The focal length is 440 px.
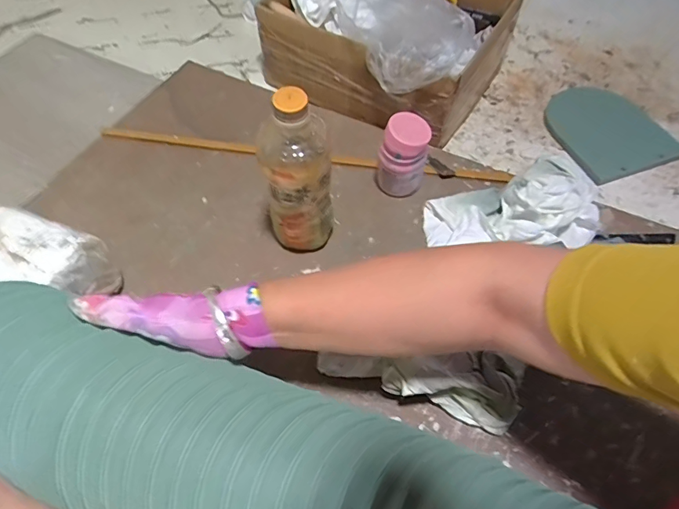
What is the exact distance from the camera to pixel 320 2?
66.2cm

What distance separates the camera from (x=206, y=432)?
12.21 inches

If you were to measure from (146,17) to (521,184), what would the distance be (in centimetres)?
74.0

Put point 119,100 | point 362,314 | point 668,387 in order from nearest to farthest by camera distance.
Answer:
1. point 668,387
2. point 362,314
3. point 119,100

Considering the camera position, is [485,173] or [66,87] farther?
[66,87]

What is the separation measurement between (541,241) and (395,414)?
258 millimetres

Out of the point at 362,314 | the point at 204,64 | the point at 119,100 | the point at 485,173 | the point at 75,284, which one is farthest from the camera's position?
the point at 204,64

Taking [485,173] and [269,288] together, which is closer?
[269,288]

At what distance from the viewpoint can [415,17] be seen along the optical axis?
54.1 centimetres

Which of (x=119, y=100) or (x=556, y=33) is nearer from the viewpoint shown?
(x=119, y=100)

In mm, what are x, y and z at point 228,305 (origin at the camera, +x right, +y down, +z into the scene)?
(-85, 39, 337)

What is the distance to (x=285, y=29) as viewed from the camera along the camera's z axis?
2.040 ft

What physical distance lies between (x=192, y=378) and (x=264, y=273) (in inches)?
7.52

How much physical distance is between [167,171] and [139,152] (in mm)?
54

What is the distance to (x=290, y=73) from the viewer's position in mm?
678

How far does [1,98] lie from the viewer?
2.229 ft

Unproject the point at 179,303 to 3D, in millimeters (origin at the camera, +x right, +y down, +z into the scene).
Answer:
(-124, 38, 344)

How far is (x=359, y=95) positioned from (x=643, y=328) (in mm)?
507

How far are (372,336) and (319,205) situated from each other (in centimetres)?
19.3

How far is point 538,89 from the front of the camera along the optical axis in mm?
710

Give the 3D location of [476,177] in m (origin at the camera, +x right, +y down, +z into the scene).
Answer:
(0.182, -0.102, 0.589)

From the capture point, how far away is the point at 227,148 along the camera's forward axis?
0.621m

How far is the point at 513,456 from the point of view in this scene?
0.410 meters
